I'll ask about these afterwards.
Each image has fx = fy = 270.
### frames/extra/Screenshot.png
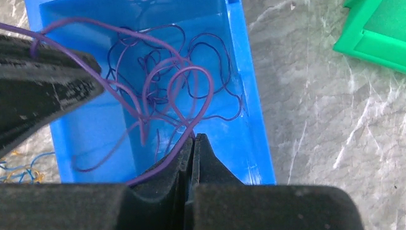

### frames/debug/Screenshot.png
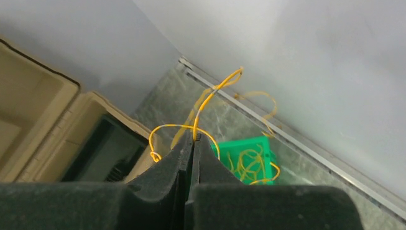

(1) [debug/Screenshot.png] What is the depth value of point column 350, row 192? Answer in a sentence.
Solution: The camera is separated from point column 350, row 192 by 46.9cm.
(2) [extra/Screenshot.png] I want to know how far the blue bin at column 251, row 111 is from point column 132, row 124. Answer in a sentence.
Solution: The distance of the blue bin at column 251, row 111 from point column 132, row 124 is about 16.4cm.
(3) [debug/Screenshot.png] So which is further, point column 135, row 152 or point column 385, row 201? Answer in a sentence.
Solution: When point column 135, row 152 and point column 385, row 201 are compared by camera distance, the farther is point column 135, row 152.
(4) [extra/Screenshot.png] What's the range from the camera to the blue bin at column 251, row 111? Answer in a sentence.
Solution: From the lens, the blue bin at column 251, row 111 is about 18.1cm away.
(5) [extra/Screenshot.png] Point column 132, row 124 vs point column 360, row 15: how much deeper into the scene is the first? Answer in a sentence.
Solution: From the viewpoint, point column 132, row 124 is farther than point column 360, row 15 by approximately 8.4cm.
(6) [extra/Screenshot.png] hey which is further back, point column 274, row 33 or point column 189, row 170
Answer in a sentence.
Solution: Measured from the camera, the farther of point column 274, row 33 and point column 189, row 170 is point column 274, row 33.
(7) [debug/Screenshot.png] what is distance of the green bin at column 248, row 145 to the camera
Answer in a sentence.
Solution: From where the picture was taken, the green bin at column 248, row 145 is about 49.4cm away.
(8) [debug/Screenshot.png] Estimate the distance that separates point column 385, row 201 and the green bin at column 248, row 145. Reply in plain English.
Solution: Straight-line distance, point column 385, row 201 to the green bin at column 248, row 145: 24.8cm.
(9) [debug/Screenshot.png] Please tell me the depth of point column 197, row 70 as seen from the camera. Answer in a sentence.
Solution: The distance from the camera to point column 197, row 70 is 71.9cm.
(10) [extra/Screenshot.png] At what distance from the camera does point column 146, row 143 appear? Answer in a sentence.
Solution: Seen from the camera, point column 146, row 143 lies at a depth of 30.2cm.
